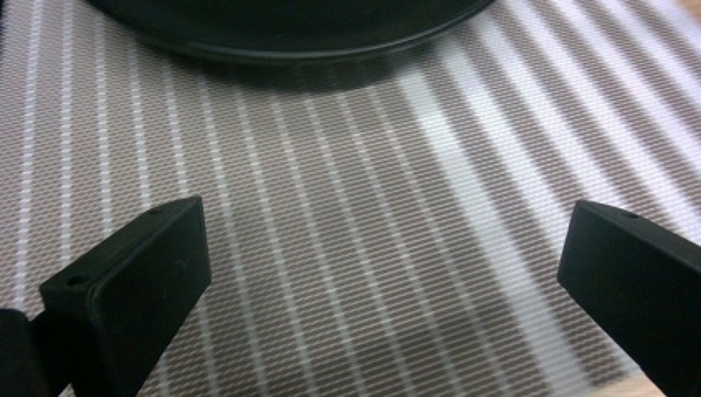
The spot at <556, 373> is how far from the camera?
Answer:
10.2 cm
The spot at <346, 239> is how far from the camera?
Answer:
11.7 cm
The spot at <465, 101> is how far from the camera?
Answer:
14.4 cm
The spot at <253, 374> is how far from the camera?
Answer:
9.9 cm
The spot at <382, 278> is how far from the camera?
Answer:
11.2 cm
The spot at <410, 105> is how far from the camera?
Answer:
14.2 cm
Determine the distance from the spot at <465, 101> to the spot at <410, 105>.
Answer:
2.2 cm
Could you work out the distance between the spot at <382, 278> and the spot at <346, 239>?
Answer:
1.7 cm
